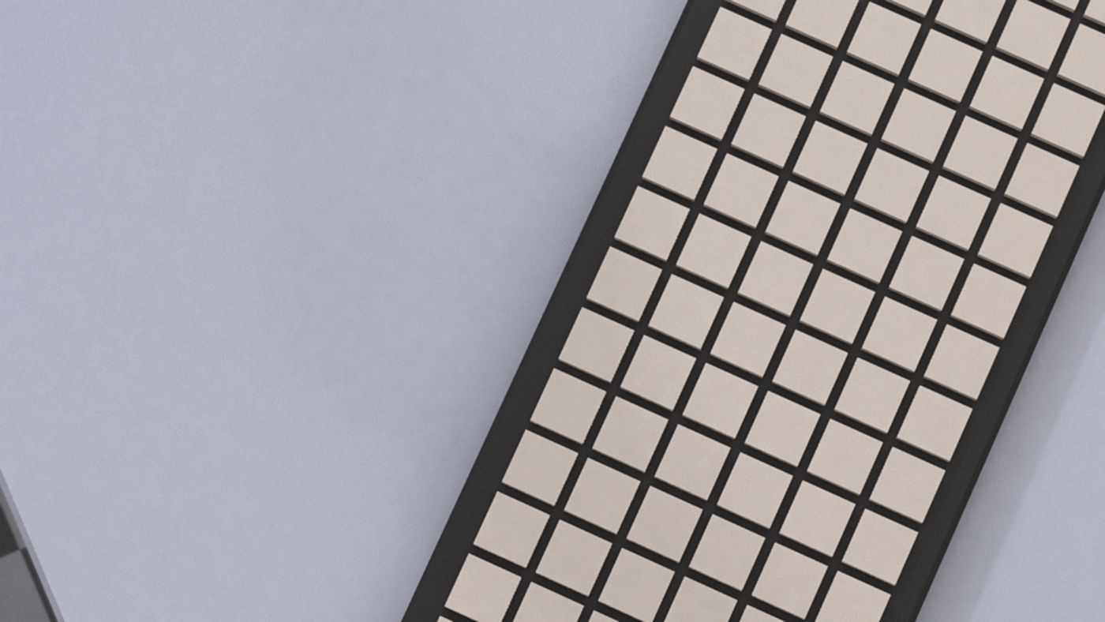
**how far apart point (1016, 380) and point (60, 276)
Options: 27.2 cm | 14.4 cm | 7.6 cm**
27.2 cm

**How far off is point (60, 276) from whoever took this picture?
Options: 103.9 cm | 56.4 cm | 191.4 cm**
103.9 cm

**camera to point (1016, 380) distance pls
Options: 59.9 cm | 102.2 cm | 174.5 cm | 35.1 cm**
102.2 cm

